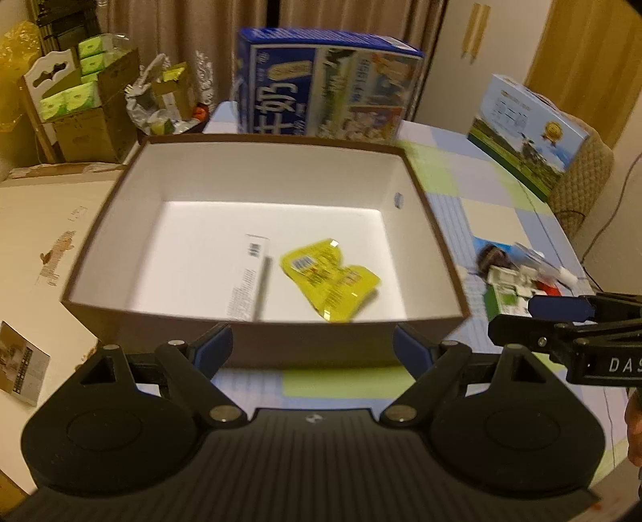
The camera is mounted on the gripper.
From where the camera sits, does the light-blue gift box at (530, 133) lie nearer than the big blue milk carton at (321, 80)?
no

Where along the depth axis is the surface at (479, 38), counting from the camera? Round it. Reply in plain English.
The estimated depth of the surface at (479, 38) from the camera is 74 cm.

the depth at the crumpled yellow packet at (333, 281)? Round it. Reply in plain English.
From the look of it, the crumpled yellow packet at (333, 281) is 34 cm from the camera.

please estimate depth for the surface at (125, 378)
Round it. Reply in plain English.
From the lens, the surface at (125, 378) is about 7 cm away.

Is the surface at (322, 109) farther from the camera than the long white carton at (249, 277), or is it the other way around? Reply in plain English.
Checking the surface at (322, 109) against the long white carton at (249, 277), the farther from the camera turns out to be the surface at (322, 109).

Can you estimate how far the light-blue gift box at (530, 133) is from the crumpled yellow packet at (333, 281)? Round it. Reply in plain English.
The straight-line distance between the crumpled yellow packet at (333, 281) and the light-blue gift box at (530, 133) is 61 cm.

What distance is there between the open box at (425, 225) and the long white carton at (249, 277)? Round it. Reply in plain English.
The distance of the open box at (425, 225) from the long white carton at (249, 277) is about 20 cm.

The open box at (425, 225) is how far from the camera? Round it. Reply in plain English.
From the look of it, the open box at (425, 225) is 31 cm from the camera.

